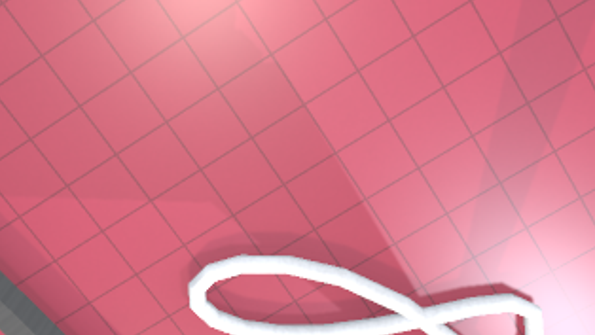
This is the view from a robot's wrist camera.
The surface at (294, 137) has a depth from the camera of 12.1 centimetres.
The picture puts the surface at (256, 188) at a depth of 12.3 centimetres.
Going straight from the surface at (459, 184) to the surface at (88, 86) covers 6.4 centimetres.
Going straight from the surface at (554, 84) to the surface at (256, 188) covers 5.0 centimetres.
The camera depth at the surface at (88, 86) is 11.2 centimetres.
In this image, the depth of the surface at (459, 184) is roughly 12.8 centimetres.
